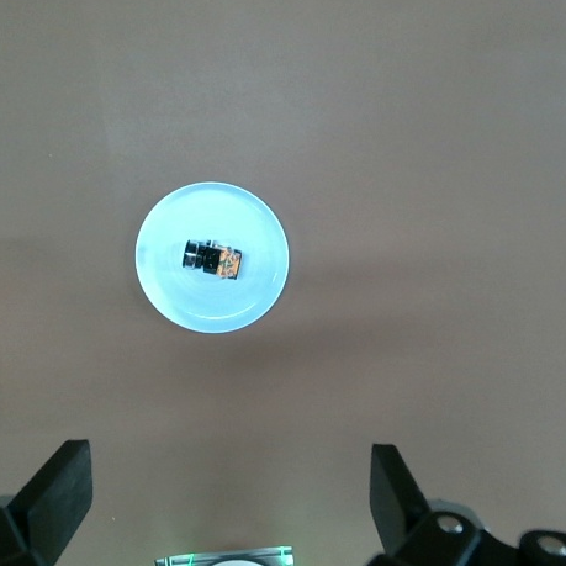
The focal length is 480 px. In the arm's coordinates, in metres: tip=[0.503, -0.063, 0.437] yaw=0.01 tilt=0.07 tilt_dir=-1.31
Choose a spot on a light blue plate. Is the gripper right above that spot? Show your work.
Light blue plate: pixel (213, 310)
Spot straight below the gripper: (248, 266)
Error right in the image ≈ -0.046 m
Error up in the image ≈ -0.057 m
Image right, in the arm's axes = (cos(yaw), sin(yaw)) = (cos(0.01), sin(0.01)) = (1.000, 0.010)
Image up, in the arm's axes = (-sin(yaw), cos(yaw)) = (-0.010, 1.000)
Move = error right × image right + error up × image up = -0.046 × (1.000, 0.010) + (-0.057) × (-0.010, 1.000) = (-0.045, -0.057) m
New position = tip + move = (0.503, -0.063) + (-0.045, -0.057) = (0.458, -0.120) m
Length of the move = √((-0.045)² + (-0.057)²) = 0.073 m
Lined up (within 0.02 m)? 0.073 ≥ 0.02, so no
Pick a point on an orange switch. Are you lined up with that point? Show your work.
Orange switch: pixel (211, 259)
Spot straight below the gripper: (248, 266)
Error right in the image ≈ -0.044 m
Error up in the image ≈ 0.012 m
Image right, in the arm's axes = (cos(yaw), sin(yaw)) = (cos(0.01), sin(0.01)) = (1.000, 0.010)
Image up, in the arm's axes = (-sin(yaw), cos(yaw)) = (-0.010, 1.000)
Move = error right × image right + error up × image up = -0.044 × (1.000, 0.010) + 0.012 × (-0.010, 1.000) = (-0.044, 0.012) m
New position = tip + move = (0.503, -0.063) + (-0.044, 0.012) = (0.459, -0.051) m
Length of the move = √((-0.044)² + 0.012²) = 0.046 m
Lined up (within 0.02 m)? 0.046 ≥ 0.02, so no
